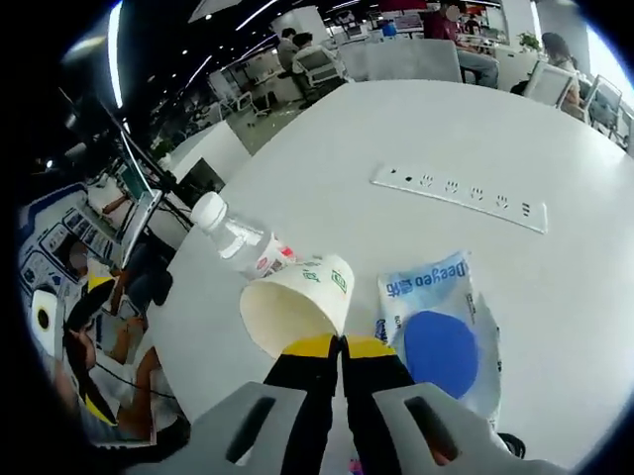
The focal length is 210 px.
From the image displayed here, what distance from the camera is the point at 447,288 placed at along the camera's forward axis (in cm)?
20.1

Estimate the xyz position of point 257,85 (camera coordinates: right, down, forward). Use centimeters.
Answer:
(-167.6, -331.4, 330.6)

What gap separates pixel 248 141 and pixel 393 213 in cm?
336.5

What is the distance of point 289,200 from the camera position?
400mm

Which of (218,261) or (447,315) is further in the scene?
(218,261)

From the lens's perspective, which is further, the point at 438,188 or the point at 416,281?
the point at 438,188

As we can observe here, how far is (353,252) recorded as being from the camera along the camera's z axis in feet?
0.940

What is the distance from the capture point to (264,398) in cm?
5.4

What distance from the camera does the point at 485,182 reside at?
26.7 centimetres

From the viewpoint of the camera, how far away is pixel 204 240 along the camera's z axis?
44.8cm

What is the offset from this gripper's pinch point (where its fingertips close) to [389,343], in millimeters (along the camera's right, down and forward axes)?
(46, 54, 71)

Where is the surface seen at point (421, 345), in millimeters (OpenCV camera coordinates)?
(87, 107, 181)

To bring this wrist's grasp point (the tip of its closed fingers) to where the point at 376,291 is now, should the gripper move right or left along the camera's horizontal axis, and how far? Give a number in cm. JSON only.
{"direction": "right", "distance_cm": 3.9}

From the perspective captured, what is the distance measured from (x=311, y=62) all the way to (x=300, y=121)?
7.468 ft

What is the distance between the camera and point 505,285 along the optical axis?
18.6 cm

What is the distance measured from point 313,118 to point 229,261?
2.033ft

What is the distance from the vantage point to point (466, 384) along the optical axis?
14.1 centimetres

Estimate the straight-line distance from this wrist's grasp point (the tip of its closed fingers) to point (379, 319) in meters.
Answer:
0.107

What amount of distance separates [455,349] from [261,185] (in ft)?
1.638

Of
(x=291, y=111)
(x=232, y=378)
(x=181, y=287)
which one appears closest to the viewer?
(x=232, y=378)

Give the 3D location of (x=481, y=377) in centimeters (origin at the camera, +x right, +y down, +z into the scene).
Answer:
(14.7, 13.8, 13.8)

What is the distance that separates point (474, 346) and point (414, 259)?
0.428 ft

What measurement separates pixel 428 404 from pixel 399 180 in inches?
13.01

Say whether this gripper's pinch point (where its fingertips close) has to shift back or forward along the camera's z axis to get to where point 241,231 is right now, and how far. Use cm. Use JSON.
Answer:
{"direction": "forward", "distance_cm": 4.5}

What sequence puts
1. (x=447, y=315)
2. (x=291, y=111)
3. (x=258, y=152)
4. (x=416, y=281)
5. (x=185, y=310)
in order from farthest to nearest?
(x=291, y=111) → (x=258, y=152) → (x=185, y=310) → (x=416, y=281) → (x=447, y=315)

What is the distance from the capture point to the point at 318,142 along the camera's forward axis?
0.494 metres

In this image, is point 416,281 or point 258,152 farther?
point 258,152
